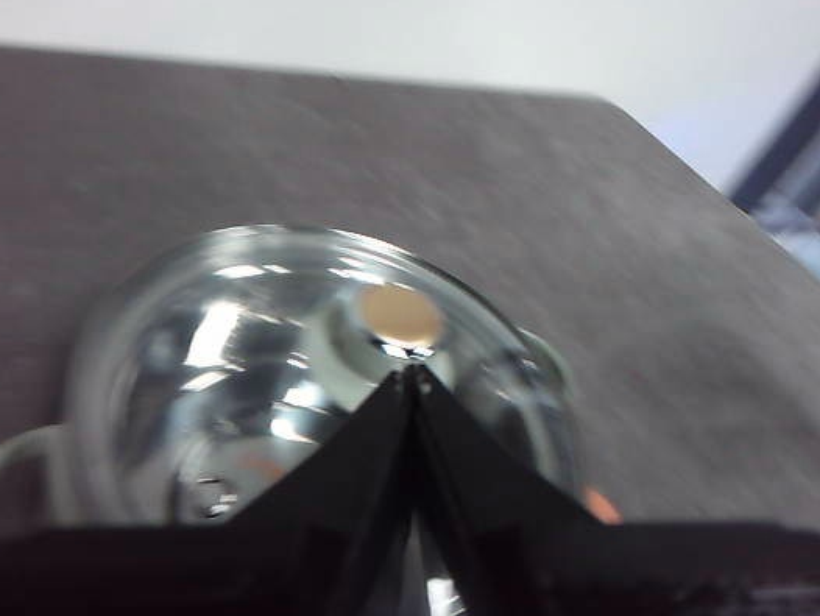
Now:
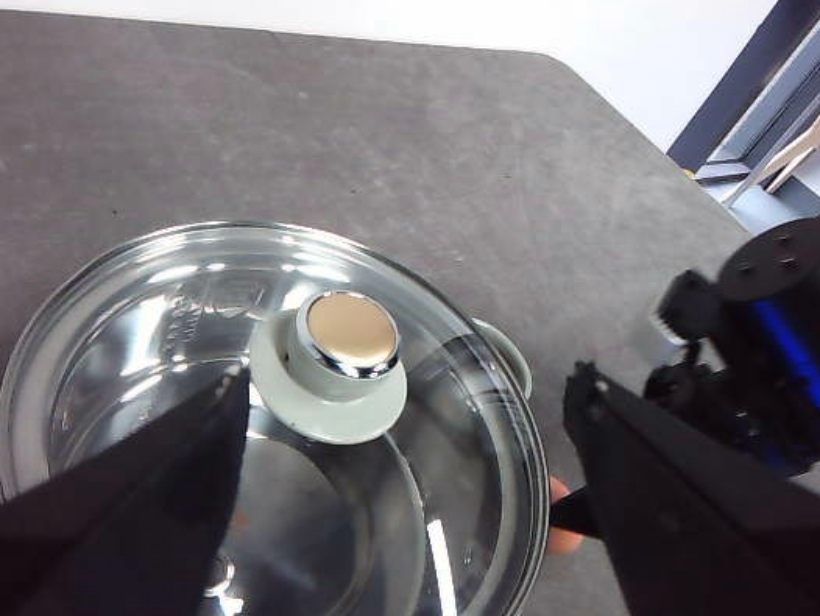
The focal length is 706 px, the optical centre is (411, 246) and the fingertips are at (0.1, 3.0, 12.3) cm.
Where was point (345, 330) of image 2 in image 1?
[394, 316]
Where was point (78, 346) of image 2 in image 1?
[145, 330]
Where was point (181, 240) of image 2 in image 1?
[241, 241]
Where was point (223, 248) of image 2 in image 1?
[280, 250]
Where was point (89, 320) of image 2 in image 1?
[156, 309]
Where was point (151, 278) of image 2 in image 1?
[214, 273]
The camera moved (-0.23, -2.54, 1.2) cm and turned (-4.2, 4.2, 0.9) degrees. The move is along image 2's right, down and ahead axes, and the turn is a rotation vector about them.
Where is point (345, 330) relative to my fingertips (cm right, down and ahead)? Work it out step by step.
Match in image 1: (394, 316)
Lens distortion: small
Corrected for the turn = (394, 316) rotated by (4.2, -4.2, -0.9) degrees = (343, 265)
Shift in y = 265 - 330 = -65 px
Pixels from centre = 265 - 246 = 19 px
Depth = (focal length * move down - pixels from centre * move ahead) / shift = (706 * (-2.54) - 19 * 1.2) / (-65) = (-1793.24 - 22.8) / (-65) = -1816.04 / (-65) = 27.9 cm
Right of the camera = (x - centre x) * depth / focal length = (345 - 411) * 27.9 / 706 = -2.6 cm
Down from the camera = (y - centre y) * depth / focal length = (330 - 246) * 27.9 / 706 = 3.3 cm
From the fingertips = (right, down, depth) - fingertips = (-2.6, 3.3, 27.9) - (0.1, 3.0, 12.3) = (-2.7, 0.3, 15.6) cm
If I closed now, would that point be between the fingertips? no
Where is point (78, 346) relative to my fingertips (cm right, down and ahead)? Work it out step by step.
Match in image 1: (145, 330)
Lens distortion: small
Corrected for the turn = (145, 330) rotated by (4.2, -4.2, -0.9) degrees = (87, 284)
Shift in y = 284 - 346 = -62 px
Pixels from centre = 284 - 246 = 38 px
Depth = (focal length * move down - pixels from centre * move ahead) / shift = (706 * (-2.54) - 38 * 1.2) / (-62) = (-1793.24 - 45.6) / (-62) = -1838.84 / (-62) = 29.7 cm
Right of the camera = (x - centre x) * depth / focal length = (78 - 411) * 29.7 / 706 = -14.0 cm
Down from the camera = (y - centre y) * depth / focal length = (346 - 246) * 29.7 / 706 = 4.2 cm
From the fingertips = (right, down, depth) - fingertips = (-14.0, 4.2, 29.7) - (0.1, 3.0, 12.3) = (-14.1, 1.2, 17.4) cm
If I closed now, would that point be between the fingertips? no
